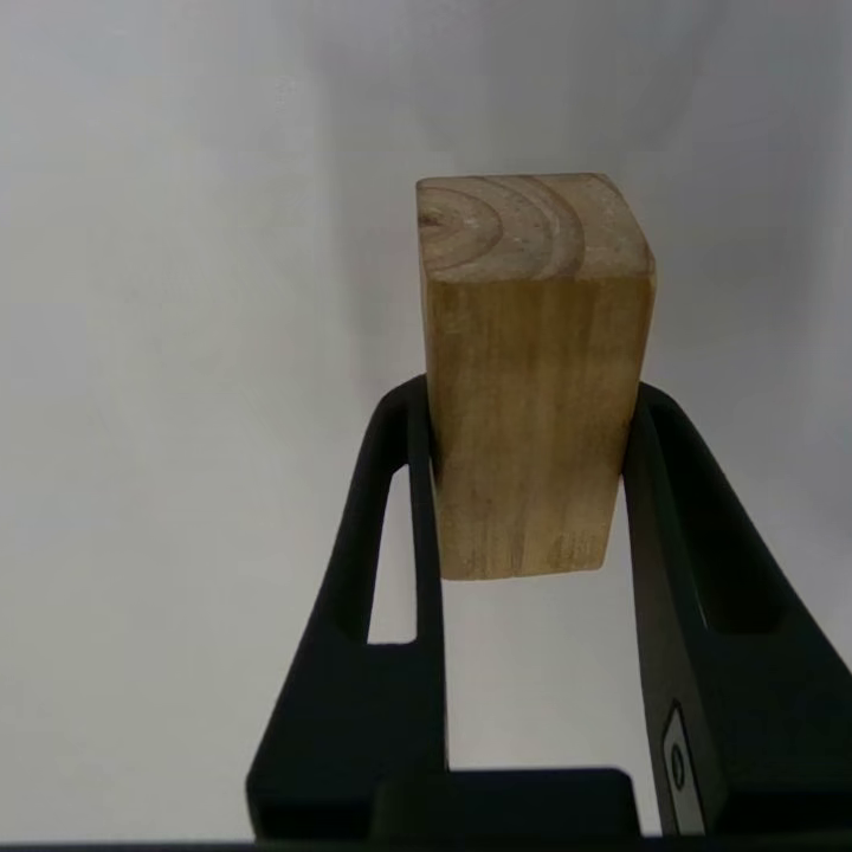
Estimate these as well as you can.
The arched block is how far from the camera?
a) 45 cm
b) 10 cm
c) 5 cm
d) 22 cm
b

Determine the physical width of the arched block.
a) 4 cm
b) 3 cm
b

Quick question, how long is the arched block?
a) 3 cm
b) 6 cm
b

